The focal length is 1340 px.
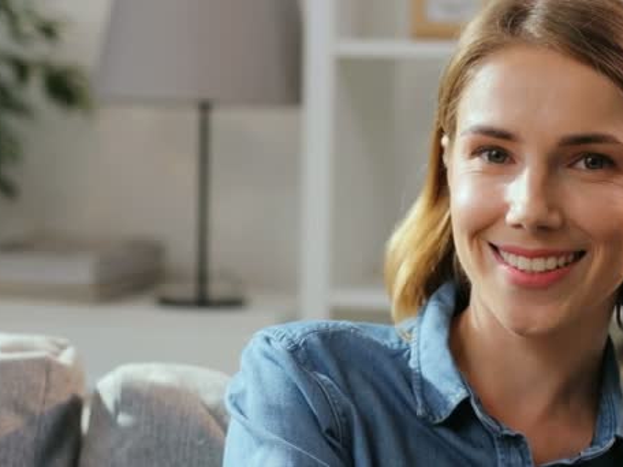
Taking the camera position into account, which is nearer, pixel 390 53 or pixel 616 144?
pixel 616 144

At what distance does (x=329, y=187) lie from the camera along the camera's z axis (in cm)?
241

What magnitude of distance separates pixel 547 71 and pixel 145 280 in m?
1.85

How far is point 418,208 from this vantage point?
1.34 metres

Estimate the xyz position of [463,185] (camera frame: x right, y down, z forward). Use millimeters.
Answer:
(135, -43, 1182)

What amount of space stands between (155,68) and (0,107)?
47cm

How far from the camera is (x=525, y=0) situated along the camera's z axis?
1236 millimetres

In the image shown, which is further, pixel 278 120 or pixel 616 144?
pixel 278 120

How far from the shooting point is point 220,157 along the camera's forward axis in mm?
2925

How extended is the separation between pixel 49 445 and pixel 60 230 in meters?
1.77

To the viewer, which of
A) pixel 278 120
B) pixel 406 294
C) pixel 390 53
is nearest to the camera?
pixel 406 294

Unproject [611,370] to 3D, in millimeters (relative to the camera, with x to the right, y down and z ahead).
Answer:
(291, 133, 1291)

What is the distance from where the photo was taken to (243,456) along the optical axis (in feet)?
3.69

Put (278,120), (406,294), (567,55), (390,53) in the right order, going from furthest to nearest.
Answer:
(278,120) → (390,53) → (406,294) → (567,55)

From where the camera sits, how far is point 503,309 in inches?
46.2

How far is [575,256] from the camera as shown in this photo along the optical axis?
3.81ft

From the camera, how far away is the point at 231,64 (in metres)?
2.54

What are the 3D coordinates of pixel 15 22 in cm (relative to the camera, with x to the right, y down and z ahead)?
(-59, -42, 271)

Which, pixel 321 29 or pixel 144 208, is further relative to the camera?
pixel 144 208

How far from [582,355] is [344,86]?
128 centimetres

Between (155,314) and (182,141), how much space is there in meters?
0.54

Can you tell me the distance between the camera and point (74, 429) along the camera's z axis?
135 centimetres

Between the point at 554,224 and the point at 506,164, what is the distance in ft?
0.23
